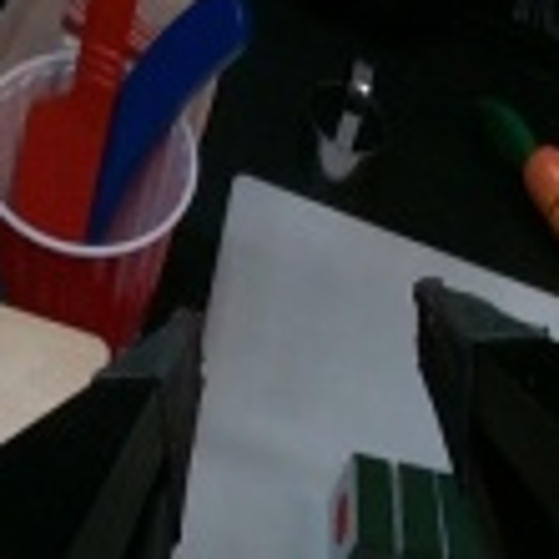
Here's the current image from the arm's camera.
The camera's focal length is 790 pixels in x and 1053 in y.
Work out which of the surface at [334, 470] and the surface at [511, 274] is closer to the camera.
Answer: Going with the surface at [334, 470].
For this image, determine the depth of the surface at [334, 98].
Answer: 50.0 cm, roughly.
For this image, is the camera closer to the surface at [214, 546] or not, when compared with the surface at [375, 274]?
Answer: Yes.
What distance is the surface at [138, 219] from the camera at?
Answer: The depth is 37.2 cm.
How far does the camera sit from the surface at [415, 475]?
Answer: I'd estimate 38.1 cm.
